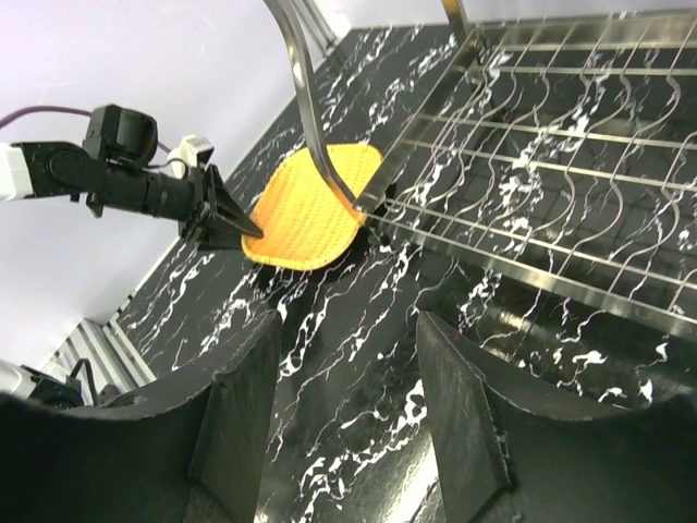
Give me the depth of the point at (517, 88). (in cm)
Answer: about 53.4 cm
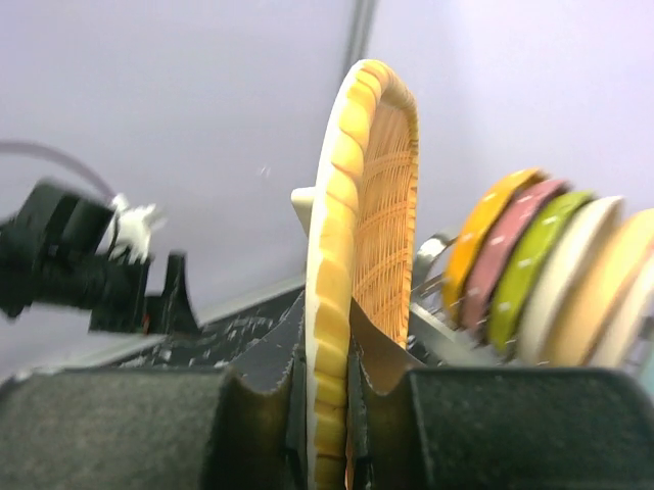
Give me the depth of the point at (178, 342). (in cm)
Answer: about 76.0 cm
